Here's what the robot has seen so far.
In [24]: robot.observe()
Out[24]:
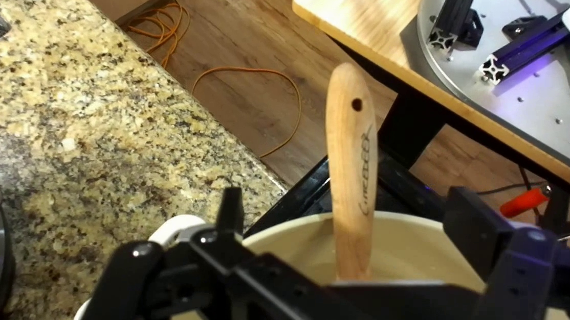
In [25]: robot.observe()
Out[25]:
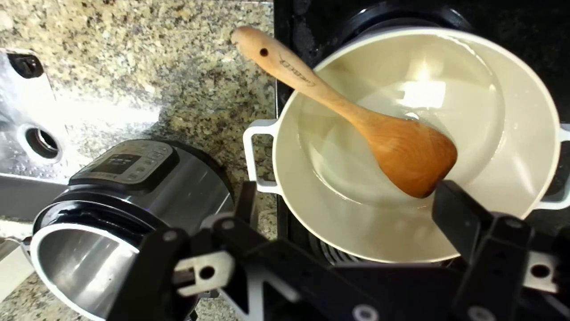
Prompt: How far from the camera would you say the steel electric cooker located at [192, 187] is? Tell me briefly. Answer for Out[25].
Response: 46.4 centimeters.

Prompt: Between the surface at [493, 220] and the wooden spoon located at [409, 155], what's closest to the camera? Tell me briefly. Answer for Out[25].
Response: The surface at [493, 220] is nearer the lens.

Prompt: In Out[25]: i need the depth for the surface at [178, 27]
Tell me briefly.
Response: It's about 44.8 centimeters away.

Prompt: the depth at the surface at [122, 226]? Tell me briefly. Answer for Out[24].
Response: The depth is 35.4 centimeters.

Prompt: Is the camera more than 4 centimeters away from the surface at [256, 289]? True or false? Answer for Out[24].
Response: True

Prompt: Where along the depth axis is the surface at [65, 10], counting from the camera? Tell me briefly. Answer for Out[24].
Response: Roughly 46.3 centimeters from the viewpoint.

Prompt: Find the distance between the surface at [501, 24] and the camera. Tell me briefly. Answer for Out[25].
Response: That's 33.6 centimeters.

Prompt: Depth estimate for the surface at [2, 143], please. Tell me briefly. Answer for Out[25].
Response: Estimated at 84.7 centimeters.

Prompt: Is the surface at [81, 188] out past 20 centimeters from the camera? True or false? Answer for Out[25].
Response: True

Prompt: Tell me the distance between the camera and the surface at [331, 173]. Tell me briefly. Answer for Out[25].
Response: 38.3 centimeters, roughly.

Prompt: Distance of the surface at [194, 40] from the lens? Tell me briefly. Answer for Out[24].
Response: 155.5 centimeters.

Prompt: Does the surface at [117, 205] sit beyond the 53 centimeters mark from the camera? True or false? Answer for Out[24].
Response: False

